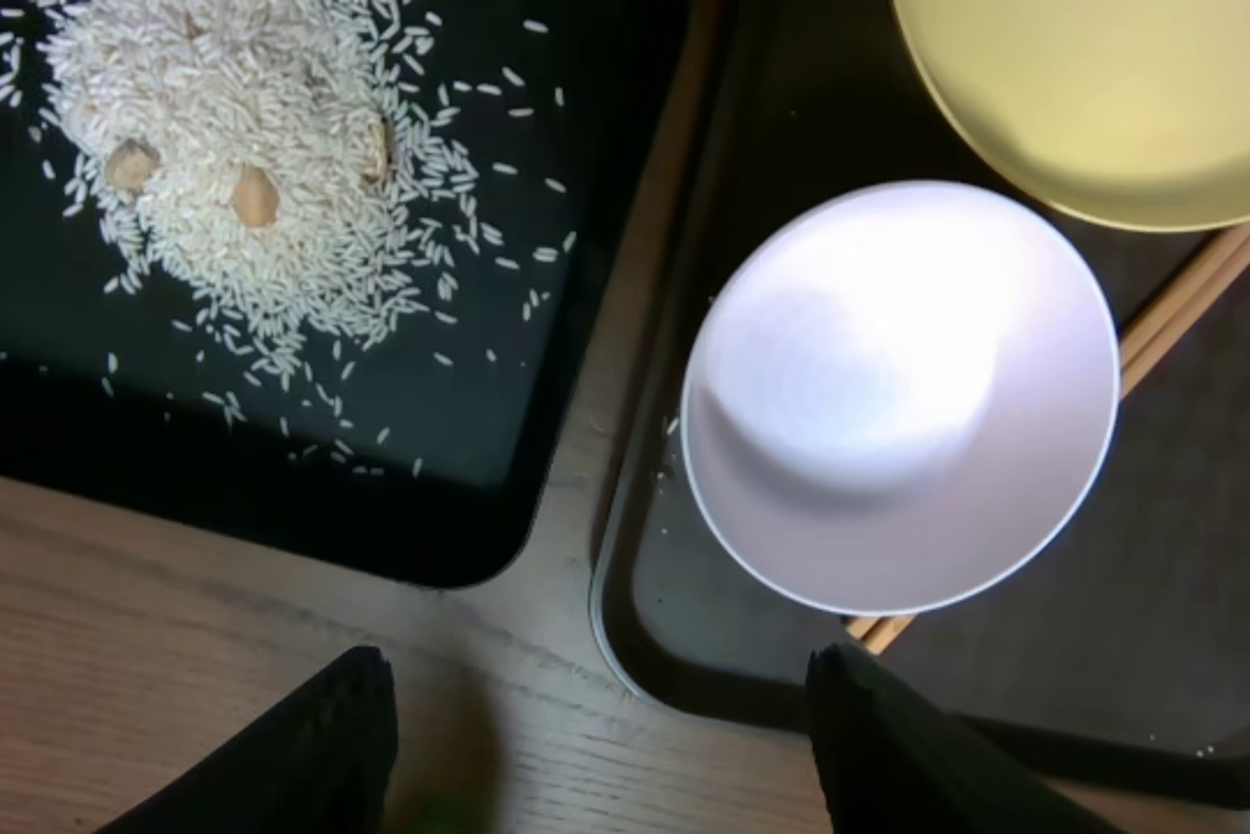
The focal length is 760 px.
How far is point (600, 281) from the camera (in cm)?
23.2
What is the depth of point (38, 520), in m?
0.250
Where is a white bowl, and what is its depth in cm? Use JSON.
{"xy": [901, 383], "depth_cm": 24.3}
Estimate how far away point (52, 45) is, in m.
0.211
